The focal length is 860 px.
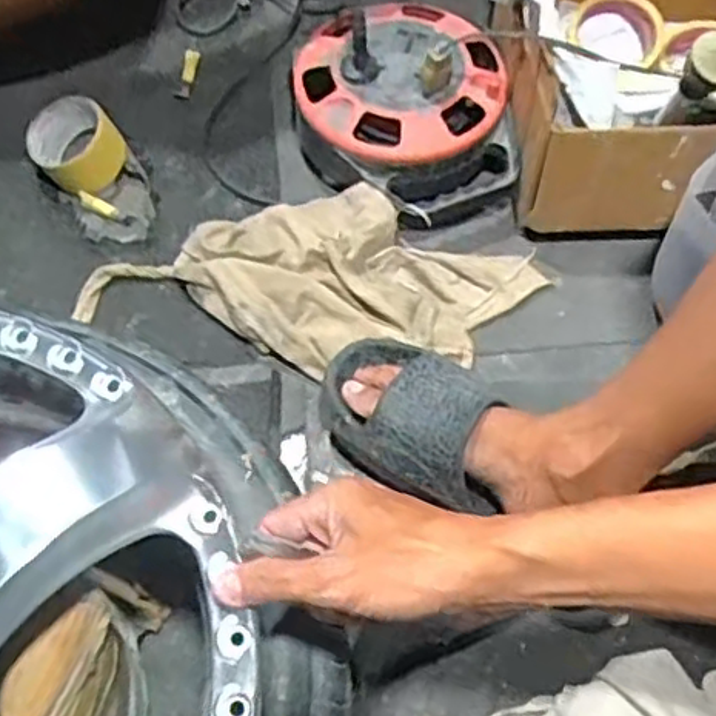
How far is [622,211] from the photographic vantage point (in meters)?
0.811

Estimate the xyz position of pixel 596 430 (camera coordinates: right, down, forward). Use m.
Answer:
(0.161, 0.049, 0.584)

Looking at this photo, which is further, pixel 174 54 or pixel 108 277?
pixel 174 54

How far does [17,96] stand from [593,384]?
66.0cm

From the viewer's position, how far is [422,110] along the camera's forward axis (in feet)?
2.659

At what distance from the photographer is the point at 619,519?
1.239 ft

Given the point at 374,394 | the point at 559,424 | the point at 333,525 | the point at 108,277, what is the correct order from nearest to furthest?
the point at 333,525 < the point at 559,424 < the point at 374,394 < the point at 108,277

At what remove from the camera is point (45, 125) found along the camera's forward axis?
0.877m

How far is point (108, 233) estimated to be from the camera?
2.795 ft

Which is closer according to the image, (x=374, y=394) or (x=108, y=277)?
(x=374, y=394)

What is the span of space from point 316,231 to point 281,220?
3.7 cm

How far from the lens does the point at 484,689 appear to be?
654mm

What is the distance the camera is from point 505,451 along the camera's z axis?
0.634 m

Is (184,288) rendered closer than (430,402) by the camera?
No

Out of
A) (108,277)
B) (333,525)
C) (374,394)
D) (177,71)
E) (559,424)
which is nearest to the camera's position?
(333,525)

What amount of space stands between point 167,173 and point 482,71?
13.05 inches

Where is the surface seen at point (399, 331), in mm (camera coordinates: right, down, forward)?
(37, -23, 775)

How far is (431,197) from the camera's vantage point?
0.823 meters

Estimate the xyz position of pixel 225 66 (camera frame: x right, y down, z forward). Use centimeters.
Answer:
(-14.8, -32.5, 96.8)

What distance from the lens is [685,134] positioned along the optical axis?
74.1 centimetres

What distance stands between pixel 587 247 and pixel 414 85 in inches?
8.92

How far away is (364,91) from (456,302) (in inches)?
8.57

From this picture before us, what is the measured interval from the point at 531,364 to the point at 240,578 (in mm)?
428
